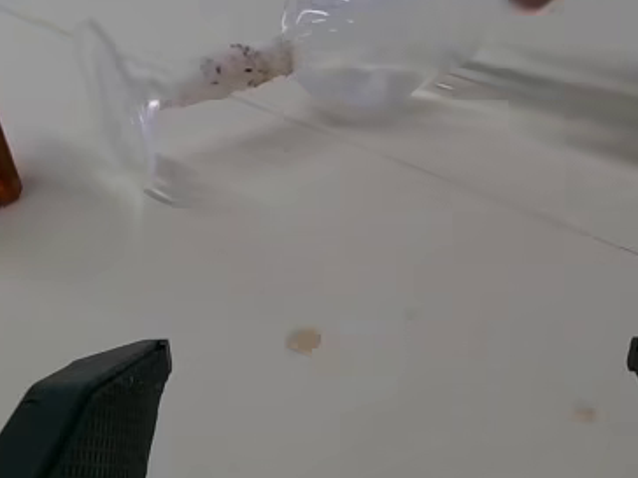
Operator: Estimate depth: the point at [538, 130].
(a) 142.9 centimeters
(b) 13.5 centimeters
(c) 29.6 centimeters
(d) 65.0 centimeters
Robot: c
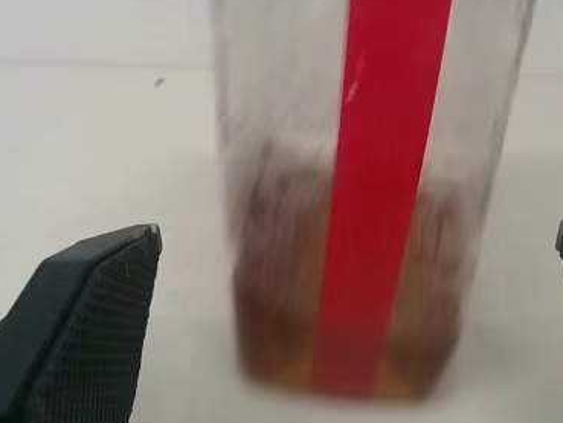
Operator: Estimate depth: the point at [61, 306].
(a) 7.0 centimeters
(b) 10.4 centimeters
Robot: a
